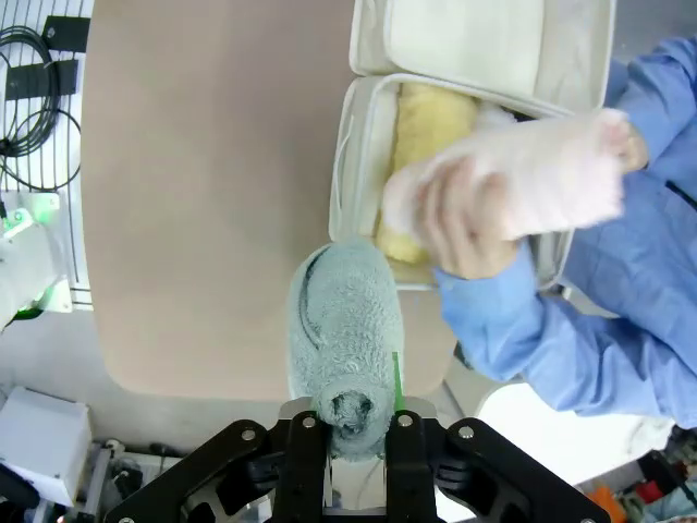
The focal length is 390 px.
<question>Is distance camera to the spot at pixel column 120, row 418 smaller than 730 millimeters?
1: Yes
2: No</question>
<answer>2: No</answer>
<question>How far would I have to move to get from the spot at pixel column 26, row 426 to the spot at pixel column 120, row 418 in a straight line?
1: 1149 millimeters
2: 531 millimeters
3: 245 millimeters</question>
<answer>2: 531 millimeters</answer>
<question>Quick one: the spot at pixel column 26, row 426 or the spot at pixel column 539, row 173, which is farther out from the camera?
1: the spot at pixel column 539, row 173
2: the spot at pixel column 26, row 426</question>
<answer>2: the spot at pixel column 26, row 426</answer>
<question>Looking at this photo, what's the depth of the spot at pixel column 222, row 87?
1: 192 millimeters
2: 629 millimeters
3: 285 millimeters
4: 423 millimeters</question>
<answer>4: 423 millimeters</answer>
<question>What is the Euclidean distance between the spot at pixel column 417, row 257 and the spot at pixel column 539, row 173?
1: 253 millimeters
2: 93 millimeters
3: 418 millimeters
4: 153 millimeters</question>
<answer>1: 253 millimeters</answer>
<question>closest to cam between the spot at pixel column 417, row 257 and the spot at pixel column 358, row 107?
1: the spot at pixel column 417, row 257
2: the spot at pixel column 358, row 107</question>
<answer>2: the spot at pixel column 358, row 107</answer>
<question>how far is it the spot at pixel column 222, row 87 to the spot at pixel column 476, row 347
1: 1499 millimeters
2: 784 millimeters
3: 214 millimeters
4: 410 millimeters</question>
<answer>4: 410 millimeters</answer>
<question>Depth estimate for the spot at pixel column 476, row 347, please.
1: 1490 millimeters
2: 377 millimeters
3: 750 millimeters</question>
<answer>2: 377 millimeters</answer>
